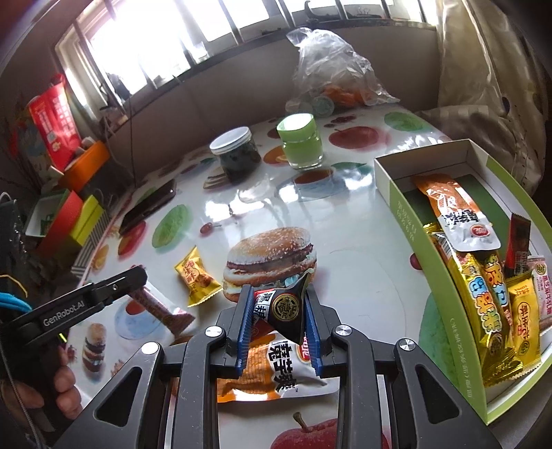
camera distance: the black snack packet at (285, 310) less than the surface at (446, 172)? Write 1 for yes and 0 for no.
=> 1
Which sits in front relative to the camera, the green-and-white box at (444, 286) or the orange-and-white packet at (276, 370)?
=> the green-and-white box
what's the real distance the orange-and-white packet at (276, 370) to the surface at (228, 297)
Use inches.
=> 3.3 inches
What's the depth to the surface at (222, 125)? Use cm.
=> 51.4 centimetres
